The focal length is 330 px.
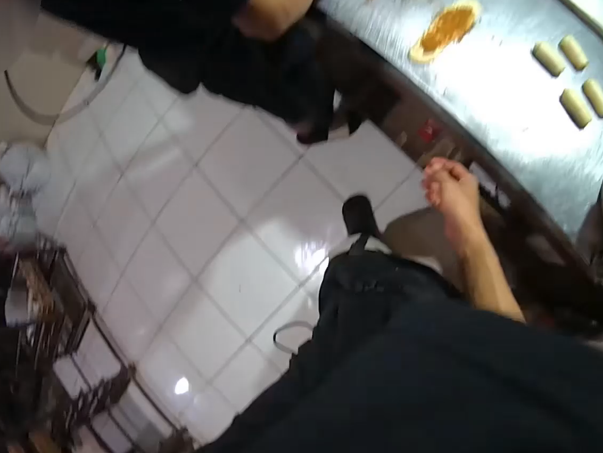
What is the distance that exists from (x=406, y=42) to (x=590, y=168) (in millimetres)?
450

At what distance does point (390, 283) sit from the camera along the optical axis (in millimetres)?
440

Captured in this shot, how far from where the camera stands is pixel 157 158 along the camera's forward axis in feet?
5.304

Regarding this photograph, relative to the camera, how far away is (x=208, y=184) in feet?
5.194

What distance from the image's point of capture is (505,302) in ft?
1.134

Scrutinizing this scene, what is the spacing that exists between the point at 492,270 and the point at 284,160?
3.961 feet

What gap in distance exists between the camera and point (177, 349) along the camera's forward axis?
1622 millimetres

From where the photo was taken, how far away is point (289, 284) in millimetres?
1442

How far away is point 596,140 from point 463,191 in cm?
38.0

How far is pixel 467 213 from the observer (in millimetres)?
393

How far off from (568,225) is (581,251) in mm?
62

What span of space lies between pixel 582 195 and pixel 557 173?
71mm

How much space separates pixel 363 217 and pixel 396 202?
6.17 inches

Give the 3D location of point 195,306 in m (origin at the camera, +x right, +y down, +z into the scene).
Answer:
(-0.557, 0.392, 1.583)

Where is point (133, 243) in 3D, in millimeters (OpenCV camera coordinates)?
(-977, 91, 1697)

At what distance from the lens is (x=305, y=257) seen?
144.1 centimetres

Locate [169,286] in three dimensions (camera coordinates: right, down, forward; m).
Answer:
(-0.734, 0.308, 1.664)

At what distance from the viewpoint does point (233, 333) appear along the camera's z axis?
1.484 m
